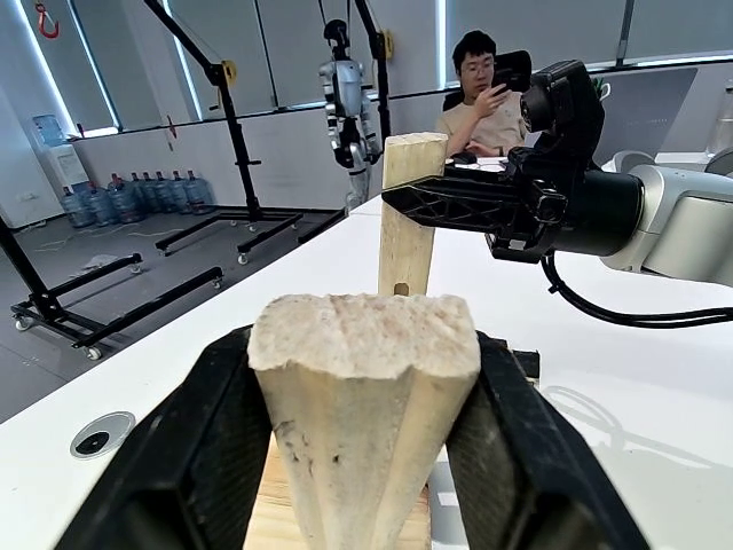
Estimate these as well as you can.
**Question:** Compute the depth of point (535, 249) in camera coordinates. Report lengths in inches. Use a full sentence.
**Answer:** Point (535, 249) has a depth from the camera of 7.8 in.

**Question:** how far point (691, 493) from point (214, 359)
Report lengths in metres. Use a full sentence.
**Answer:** The 3D distance between point (691, 493) and point (214, 359) comes to 0.324 m.

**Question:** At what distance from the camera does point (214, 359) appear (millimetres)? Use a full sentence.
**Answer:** The distance between the lens and point (214, 359) is 68 mm.

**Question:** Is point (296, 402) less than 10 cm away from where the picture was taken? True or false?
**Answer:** true

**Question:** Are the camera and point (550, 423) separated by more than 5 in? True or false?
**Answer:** false

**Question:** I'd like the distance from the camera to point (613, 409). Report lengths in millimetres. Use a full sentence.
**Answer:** Along the camera's viewing axis, point (613, 409) is 296 mm out.

